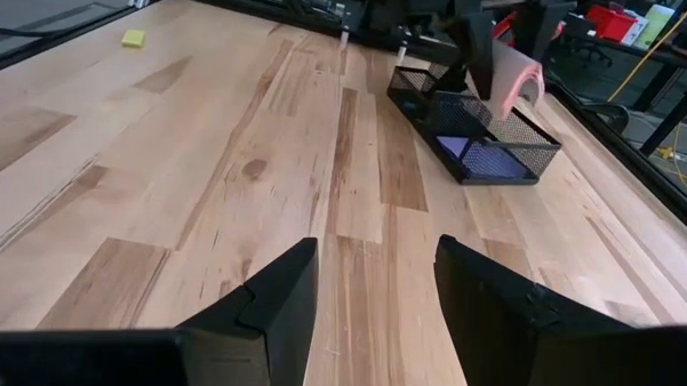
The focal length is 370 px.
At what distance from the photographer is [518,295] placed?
68 mm

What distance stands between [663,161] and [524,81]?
3910 mm

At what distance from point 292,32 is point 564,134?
46.8 cm

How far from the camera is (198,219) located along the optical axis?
255 millimetres

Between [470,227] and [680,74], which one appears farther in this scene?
[680,74]

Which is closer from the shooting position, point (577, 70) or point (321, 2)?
point (321, 2)

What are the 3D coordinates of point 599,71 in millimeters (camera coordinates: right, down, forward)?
(2379, -1132, 3369)

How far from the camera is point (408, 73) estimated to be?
1.624 feet

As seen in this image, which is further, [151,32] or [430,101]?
[151,32]

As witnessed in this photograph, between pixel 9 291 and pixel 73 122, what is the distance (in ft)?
0.556

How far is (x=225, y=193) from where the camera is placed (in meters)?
0.282

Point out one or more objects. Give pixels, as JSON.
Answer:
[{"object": "black mesh organizer", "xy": [477, 133]}]

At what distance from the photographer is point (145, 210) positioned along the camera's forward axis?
0.823ft

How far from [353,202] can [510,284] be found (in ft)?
0.782

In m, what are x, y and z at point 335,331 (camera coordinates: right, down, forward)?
(-0.004, 0.080, 0.214)

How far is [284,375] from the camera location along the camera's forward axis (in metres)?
0.068

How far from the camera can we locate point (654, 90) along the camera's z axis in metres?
3.438

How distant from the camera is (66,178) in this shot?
25.6 centimetres
